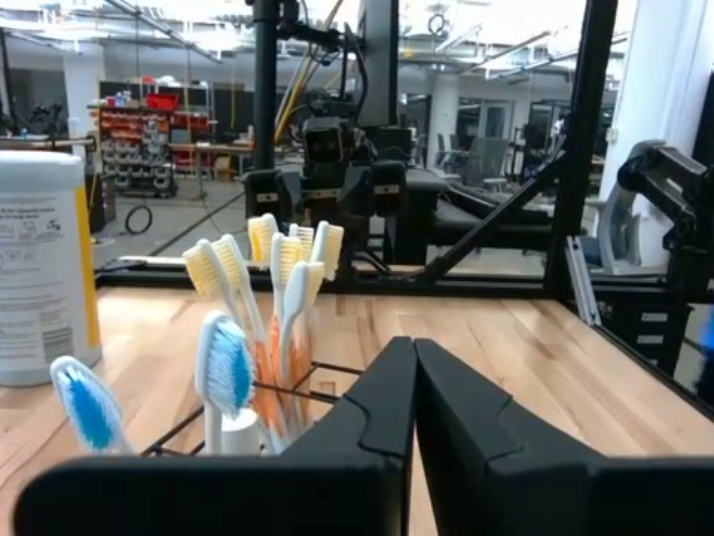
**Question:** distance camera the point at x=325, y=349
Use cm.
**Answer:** 46.6 centimeters.

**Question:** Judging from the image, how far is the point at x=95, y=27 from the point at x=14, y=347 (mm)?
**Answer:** 4270 millimeters.

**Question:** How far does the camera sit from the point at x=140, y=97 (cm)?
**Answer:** 377.6 centimeters.

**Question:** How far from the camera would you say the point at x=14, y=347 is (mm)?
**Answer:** 400 millimeters.

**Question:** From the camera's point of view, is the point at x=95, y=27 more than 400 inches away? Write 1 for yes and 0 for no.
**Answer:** 0

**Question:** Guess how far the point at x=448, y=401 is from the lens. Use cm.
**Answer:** 7.5 centimeters.

